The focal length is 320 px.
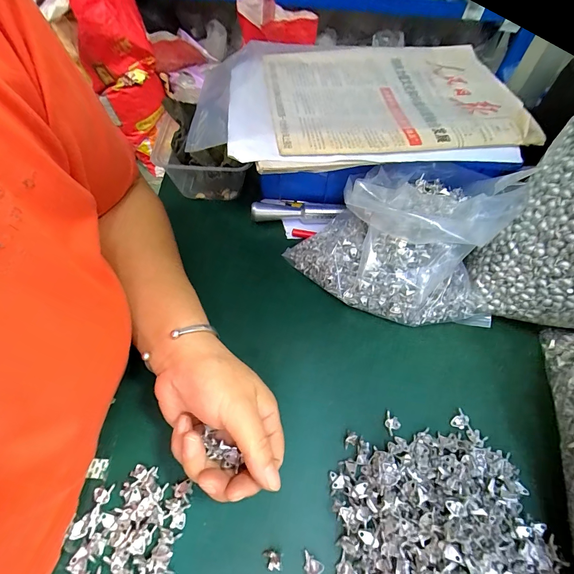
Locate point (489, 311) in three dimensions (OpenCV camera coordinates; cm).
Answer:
(19.8, 2.4, 31.5)

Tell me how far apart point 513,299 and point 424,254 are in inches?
3.47

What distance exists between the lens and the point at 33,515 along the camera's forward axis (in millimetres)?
170

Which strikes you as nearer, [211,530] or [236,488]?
[236,488]

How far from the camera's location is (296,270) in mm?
351

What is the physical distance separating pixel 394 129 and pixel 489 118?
4.48 inches

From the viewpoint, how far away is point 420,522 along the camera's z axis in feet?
0.707

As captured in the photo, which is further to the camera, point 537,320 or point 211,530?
point 537,320

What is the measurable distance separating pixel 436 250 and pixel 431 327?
77 mm

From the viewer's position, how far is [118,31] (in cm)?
133.0

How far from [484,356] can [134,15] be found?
5.615 feet

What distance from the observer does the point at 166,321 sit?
23.4 centimetres

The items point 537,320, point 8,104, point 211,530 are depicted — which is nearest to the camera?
point 8,104

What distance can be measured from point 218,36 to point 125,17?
2.255ft

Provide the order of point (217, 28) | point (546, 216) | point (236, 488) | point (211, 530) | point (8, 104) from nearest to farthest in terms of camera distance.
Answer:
point (8, 104) → point (236, 488) → point (211, 530) → point (546, 216) → point (217, 28)

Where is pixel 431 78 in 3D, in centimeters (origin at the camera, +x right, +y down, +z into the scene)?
(17.9, -25.9, 39.9)

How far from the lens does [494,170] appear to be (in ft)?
1.109

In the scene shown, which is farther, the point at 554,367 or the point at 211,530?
the point at 554,367

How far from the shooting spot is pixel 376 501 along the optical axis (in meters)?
0.225

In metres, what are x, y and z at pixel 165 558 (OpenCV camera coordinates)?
(-0.078, 0.175, 0.208)

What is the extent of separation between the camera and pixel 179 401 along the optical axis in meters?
0.223

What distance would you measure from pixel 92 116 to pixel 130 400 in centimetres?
21.6

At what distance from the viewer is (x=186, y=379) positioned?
213 mm
